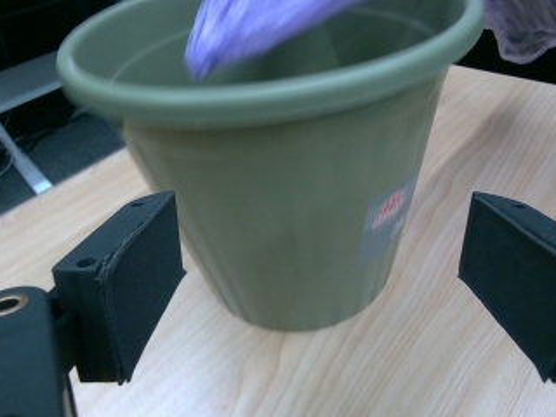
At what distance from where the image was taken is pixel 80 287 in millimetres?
65

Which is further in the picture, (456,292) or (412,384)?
(456,292)

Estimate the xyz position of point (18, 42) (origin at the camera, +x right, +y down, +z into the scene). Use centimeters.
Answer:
(-114.8, -73.4, 169.9)

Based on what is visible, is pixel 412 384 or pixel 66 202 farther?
pixel 66 202

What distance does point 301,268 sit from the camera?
22.0 cm

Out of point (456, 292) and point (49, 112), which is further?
point (49, 112)

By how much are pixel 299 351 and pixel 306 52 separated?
22.9 cm

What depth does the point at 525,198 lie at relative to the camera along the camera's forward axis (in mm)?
345

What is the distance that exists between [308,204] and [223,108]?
2.72 inches

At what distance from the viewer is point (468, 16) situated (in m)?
0.161

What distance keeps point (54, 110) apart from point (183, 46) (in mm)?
2017

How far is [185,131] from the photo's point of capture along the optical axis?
0.150 meters

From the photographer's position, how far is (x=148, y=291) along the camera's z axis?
0.082 meters

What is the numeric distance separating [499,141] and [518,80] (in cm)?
15.8

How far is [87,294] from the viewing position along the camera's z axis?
0.214 feet

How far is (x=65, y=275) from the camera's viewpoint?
64 millimetres

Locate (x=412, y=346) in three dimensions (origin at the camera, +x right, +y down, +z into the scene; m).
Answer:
(0.093, 0.096, 0.257)

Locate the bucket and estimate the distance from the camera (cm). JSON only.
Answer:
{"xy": [271, 200], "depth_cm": 17.7}
